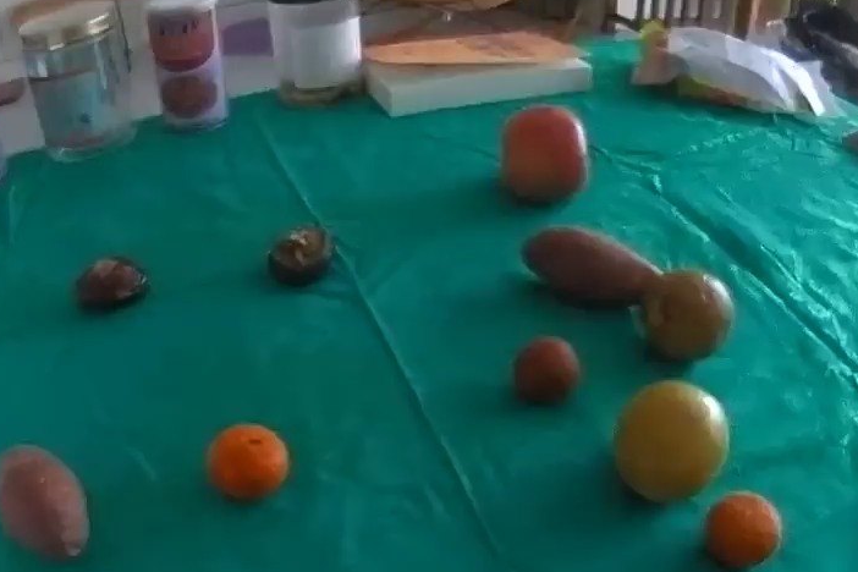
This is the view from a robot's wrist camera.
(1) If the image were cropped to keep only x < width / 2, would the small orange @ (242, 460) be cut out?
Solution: No.
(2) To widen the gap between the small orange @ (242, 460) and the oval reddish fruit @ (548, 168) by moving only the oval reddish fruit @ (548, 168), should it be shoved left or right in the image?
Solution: Right.
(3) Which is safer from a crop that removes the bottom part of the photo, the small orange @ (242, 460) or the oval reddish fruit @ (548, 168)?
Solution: The oval reddish fruit.
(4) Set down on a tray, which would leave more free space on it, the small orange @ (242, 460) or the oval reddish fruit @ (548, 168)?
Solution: The small orange.
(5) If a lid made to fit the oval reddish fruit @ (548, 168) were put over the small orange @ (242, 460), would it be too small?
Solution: No.
